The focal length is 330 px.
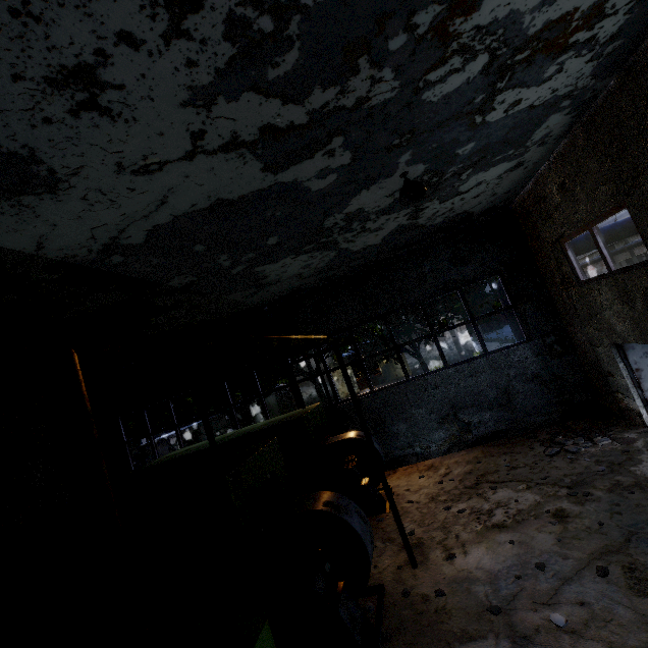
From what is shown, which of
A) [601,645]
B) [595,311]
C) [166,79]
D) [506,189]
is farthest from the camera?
[506,189]

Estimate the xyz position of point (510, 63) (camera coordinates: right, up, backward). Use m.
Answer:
(2.41, 3.35, -4.21)

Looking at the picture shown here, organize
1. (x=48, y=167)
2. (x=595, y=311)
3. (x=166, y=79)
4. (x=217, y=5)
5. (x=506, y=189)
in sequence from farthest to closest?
(x=506, y=189) → (x=595, y=311) → (x=48, y=167) → (x=166, y=79) → (x=217, y=5)

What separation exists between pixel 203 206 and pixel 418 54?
11.0 feet

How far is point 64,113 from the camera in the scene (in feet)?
9.41

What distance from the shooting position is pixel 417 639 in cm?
462

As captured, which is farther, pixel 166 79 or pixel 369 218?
pixel 369 218

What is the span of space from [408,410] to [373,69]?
967 centimetres

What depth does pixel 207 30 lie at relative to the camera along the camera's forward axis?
8.60ft

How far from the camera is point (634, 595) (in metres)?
4.16

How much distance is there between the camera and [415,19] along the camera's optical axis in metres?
3.16

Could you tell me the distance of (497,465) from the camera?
8.79m

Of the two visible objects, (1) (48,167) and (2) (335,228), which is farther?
(2) (335,228)

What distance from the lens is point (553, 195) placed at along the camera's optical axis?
26.7 feet

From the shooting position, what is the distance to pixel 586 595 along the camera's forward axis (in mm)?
4382

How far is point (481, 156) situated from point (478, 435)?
26.9 feet

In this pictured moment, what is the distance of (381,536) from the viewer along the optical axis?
24.4 ft

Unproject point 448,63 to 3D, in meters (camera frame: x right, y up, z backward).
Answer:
(1.47, 3.06, -3.84)

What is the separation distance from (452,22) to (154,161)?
11.5 feet

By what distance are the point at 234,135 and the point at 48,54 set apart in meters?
1.70

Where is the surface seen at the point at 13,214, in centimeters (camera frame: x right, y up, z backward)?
(-358, 126, -377)

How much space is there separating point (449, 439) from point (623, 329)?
220 inches
